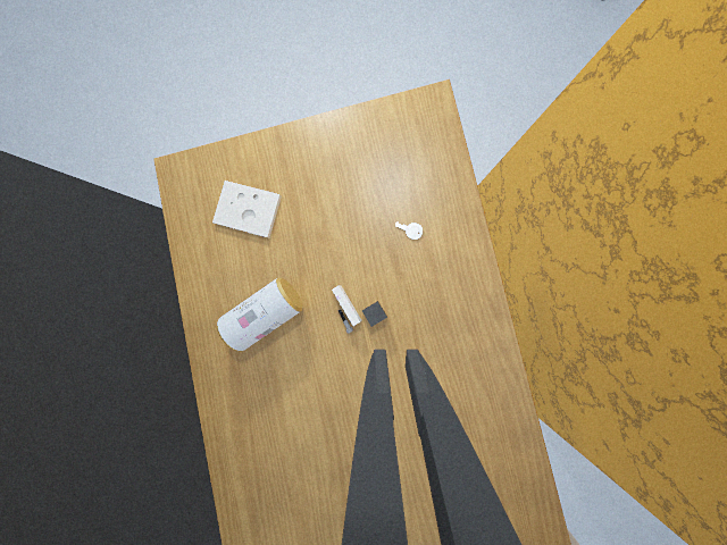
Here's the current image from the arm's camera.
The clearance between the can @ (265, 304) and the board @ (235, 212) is 0.080 metres.
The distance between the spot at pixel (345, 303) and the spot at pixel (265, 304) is 0.124 metres.
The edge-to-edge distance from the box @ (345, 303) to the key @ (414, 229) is 0.138 metres.
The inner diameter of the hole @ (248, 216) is 0.026 metres.
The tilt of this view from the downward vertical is 5 deg.
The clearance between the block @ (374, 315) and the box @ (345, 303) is 0.011 metres.
